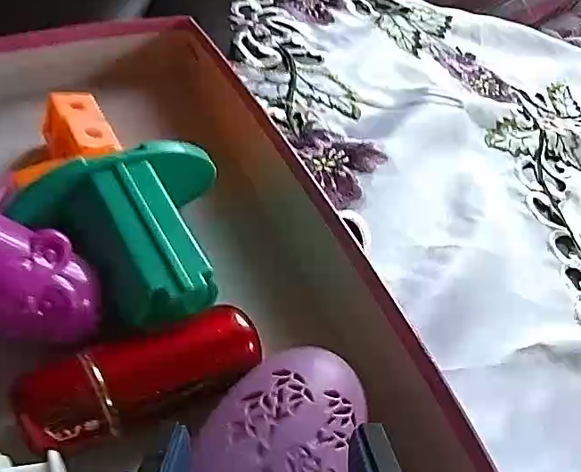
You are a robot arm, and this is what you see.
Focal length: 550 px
Input: I'd like the distance from the camera to the spot at (249, 189). Use inches. Roughly is fine. Tell me briefly.
Output: The depth is 9 in.
Input: Along the viewing direction, how far away is the spot at (118, 33)? Use inches. Roughly is fine. Tell me briefly.
Output: About 10 in from the camera.
Input: Estimate, in the real 3D scene, the distance from the spot at (118, 33) to the spot at (249, 189). Use inches. Roughly is fine. Tell me briefly.
Output: About 4 in, straight-line.
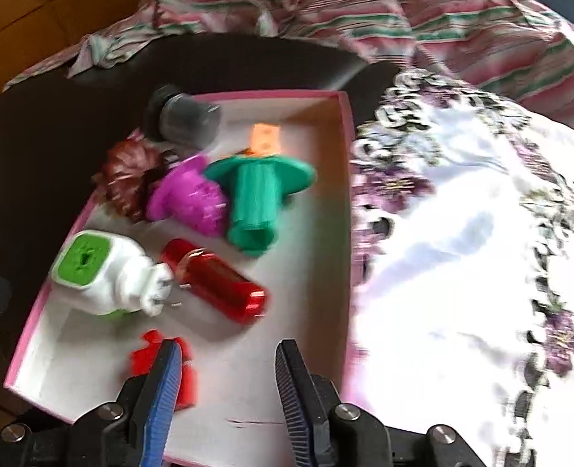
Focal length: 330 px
Input: I'd like the distance from the camera to the spot at (473, 65). Use inches. Roughly is fine. Tell me briefly.
Output: The depth is 19 in.
Input: Along the viewing direction, how far away is the spot at (463, 251)? Use inches. Roughly is fine. Tell me briefly.
Output: About 9 in from the camera.
Input: Estimate, in the real 3D scene, the distance from the spot at (220, 298) to the spot at (472, 381). Use inches. Roughly is fine. Tell me briefly.
Output: About 6 in, straight-line.
